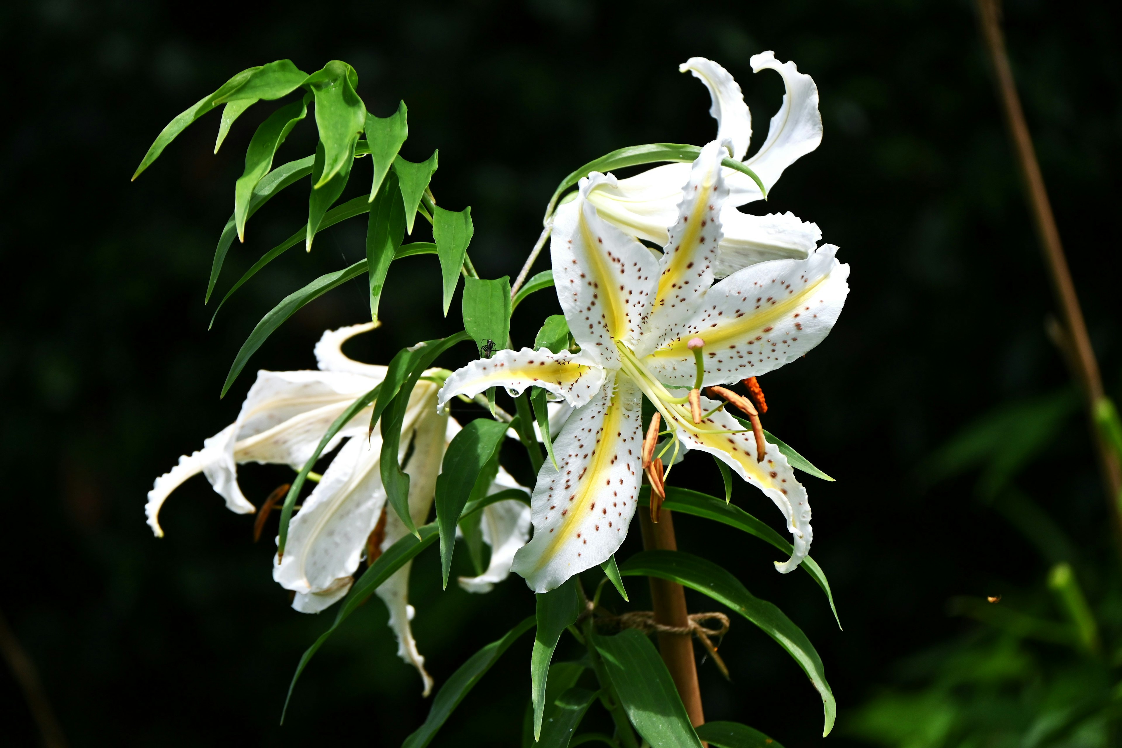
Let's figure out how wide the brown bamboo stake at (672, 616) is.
0.016 m
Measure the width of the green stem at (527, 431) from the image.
0.007 m
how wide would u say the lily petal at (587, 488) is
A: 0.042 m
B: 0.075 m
A
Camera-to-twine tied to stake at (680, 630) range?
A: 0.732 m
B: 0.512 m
A
